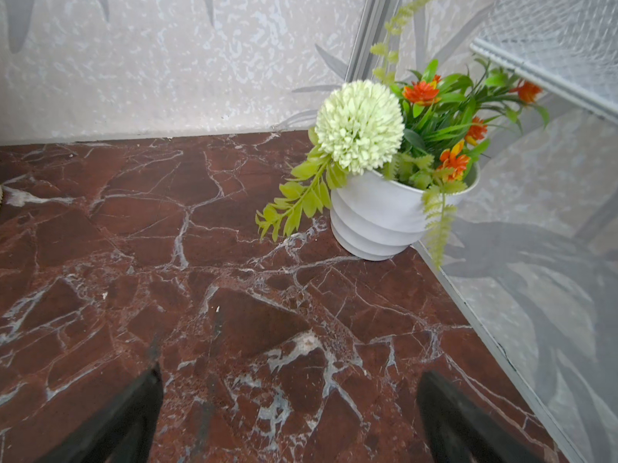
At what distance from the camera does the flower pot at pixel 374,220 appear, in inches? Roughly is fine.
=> around 10 inches
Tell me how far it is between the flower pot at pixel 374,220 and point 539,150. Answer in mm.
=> around 172 millimetres
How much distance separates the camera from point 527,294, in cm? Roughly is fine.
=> around 30 centimetres
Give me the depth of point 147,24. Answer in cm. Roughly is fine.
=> around 32 centimetres
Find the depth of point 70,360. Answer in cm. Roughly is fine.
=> around 19 centimetres
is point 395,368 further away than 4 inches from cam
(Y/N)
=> Y
